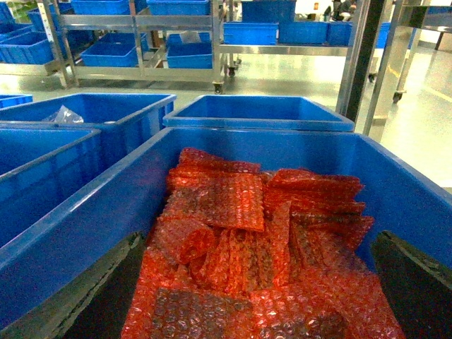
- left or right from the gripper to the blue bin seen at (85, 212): left
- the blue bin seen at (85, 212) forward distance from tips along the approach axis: 120 millimeters
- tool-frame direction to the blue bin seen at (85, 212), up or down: down
